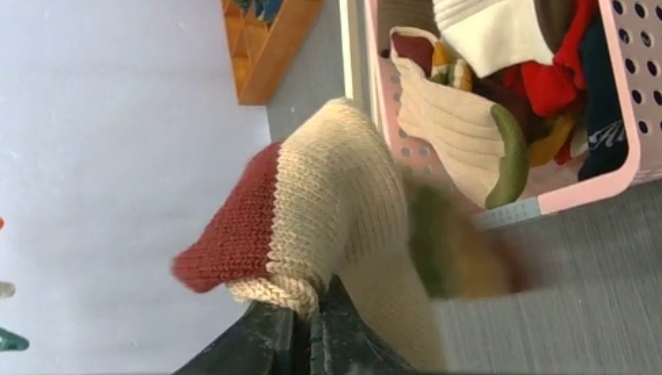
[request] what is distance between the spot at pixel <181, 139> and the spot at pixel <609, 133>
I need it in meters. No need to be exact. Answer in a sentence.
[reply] The actual distance between the spot at pixel <181, 139> and the spot at pixel <609, 133> is close to 0.72 m.
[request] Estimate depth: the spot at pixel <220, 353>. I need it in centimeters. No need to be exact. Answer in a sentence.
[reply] The camera is separated from the spot at pixel <220, 353> by 9 cm.
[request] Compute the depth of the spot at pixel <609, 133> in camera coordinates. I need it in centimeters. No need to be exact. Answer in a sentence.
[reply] The distance between the lens and the spot at pixel <609, 133> is 31 cm.
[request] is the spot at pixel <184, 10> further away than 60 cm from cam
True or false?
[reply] true
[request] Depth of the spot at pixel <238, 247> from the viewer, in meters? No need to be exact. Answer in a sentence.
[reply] The camera sees the spot at pixel <238, 247> at a depth of 0.12 m.
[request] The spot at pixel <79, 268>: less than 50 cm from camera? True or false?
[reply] false
